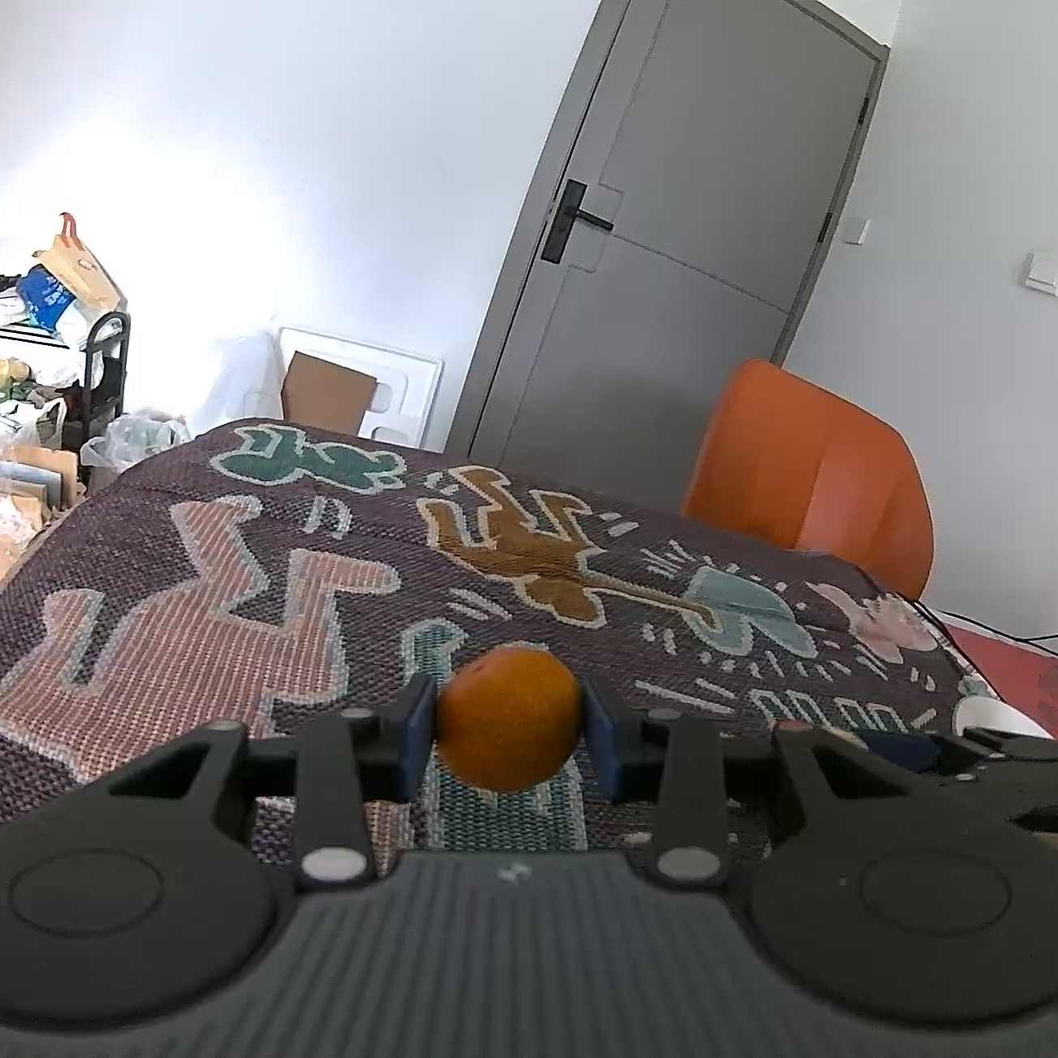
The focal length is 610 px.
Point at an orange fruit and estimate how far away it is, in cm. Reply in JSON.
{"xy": [509, 721], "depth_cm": 12.3}
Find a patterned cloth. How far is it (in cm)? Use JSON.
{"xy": [268, 574], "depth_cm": 27.5}
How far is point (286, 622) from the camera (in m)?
0.250
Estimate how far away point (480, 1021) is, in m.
0.038
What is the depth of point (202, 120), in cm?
114.9
